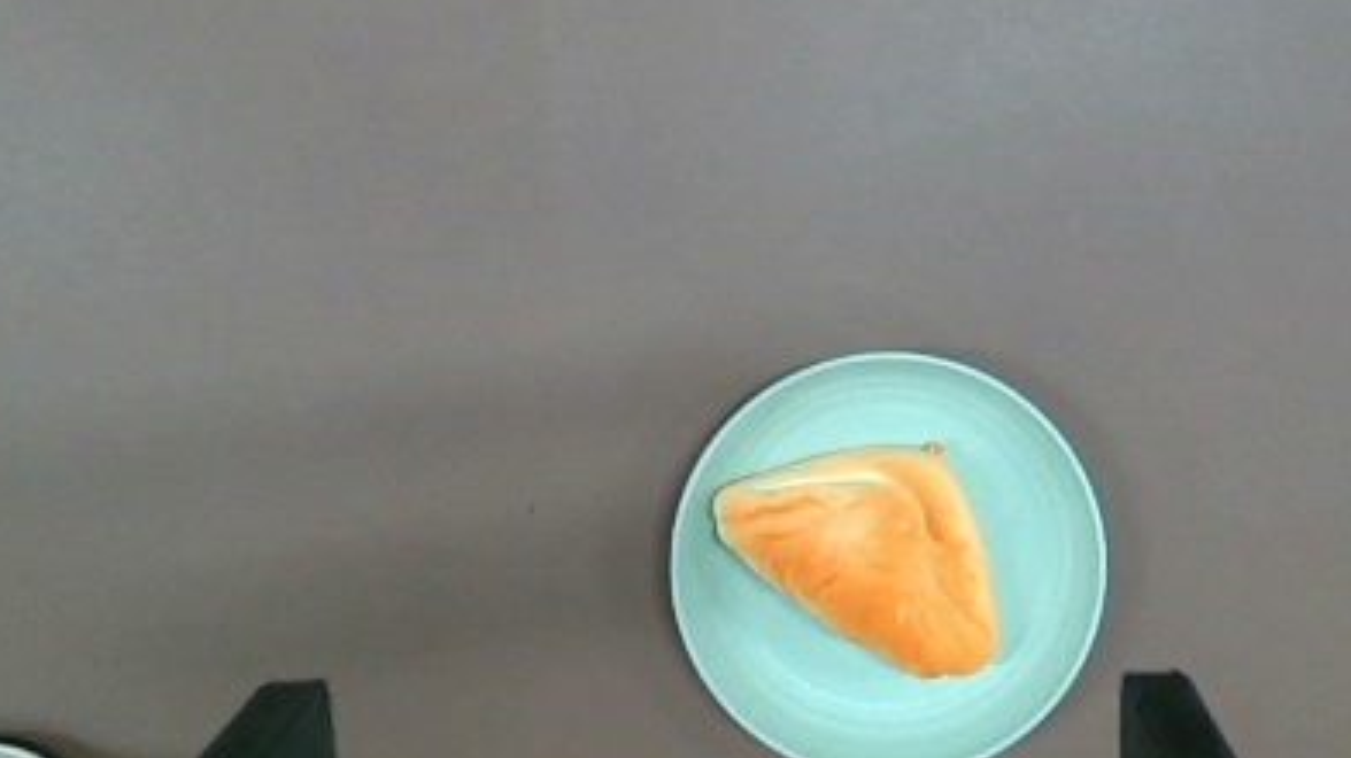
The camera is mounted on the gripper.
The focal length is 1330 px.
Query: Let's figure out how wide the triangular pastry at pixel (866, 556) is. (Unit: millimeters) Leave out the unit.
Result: 102
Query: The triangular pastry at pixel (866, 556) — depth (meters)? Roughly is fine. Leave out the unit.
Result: 0.59
